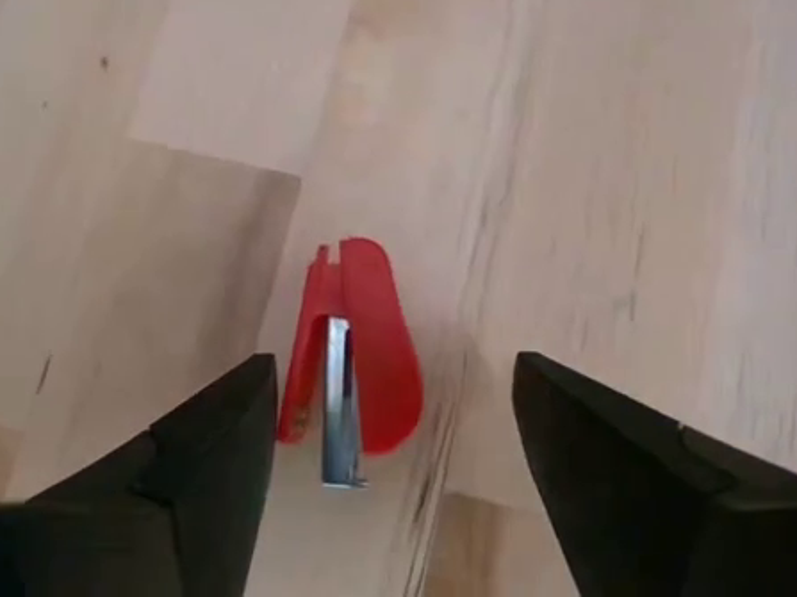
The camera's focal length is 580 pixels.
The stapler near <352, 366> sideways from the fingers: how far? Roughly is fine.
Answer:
Left by 0.01 m.
